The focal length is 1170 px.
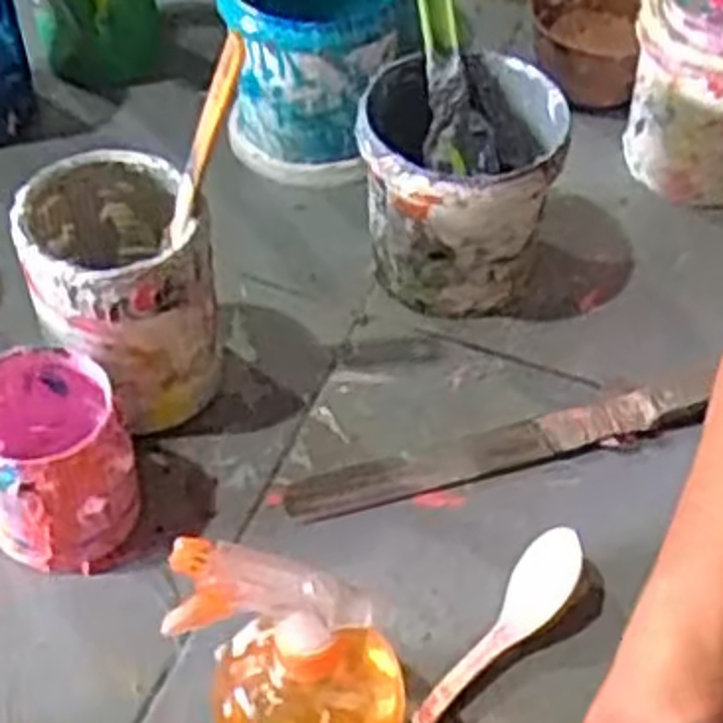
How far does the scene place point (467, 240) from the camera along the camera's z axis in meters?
0.785

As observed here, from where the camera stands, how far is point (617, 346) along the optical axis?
73.9 centimetres

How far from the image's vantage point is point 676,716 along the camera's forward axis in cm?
32.1

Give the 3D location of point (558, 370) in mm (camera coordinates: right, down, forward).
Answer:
(122, 6, 723)

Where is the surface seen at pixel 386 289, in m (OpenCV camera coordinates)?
(0.016, -0.045, 0.742)

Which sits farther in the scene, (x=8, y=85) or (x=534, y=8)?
(x=534, y=8)

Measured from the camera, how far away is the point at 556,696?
1.949 ft

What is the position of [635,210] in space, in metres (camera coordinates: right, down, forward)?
(0.194, -0.107, 0.829)

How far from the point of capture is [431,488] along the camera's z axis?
0.670 meters

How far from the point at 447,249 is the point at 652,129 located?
0.170 meters

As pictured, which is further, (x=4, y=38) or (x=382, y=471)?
(x=4, y=38)

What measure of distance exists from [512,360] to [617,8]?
17.43 inches

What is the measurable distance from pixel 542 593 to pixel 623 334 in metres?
0.212

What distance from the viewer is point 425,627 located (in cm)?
61.4

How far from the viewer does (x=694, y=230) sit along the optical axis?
0.815m

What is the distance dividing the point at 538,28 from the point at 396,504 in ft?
1.700

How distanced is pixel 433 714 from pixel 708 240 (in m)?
0.398

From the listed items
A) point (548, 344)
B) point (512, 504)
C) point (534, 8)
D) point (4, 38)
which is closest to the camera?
point (512, 504)

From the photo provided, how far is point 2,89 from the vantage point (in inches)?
34.28

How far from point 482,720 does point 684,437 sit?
0.218 meters

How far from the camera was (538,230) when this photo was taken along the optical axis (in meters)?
0.796

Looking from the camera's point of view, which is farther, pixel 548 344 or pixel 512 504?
pixel 548 344

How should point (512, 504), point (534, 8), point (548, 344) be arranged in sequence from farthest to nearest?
point (534, 8) > point (548, 344) > point (512, 504)
